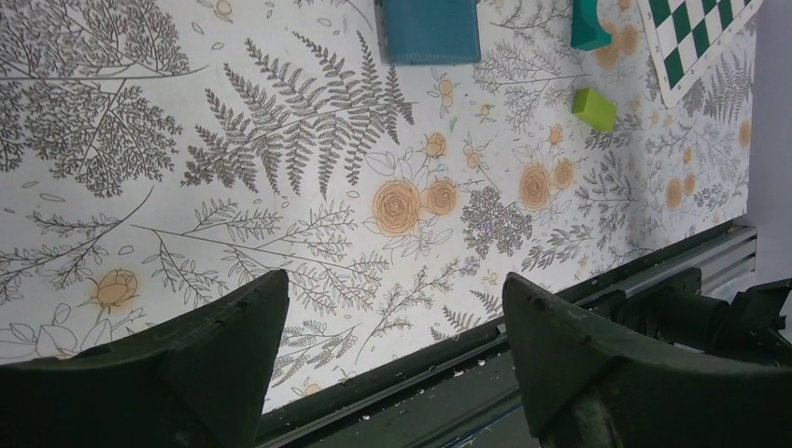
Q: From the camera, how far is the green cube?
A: 37.6 centimeters
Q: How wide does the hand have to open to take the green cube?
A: 3.0 centimeters
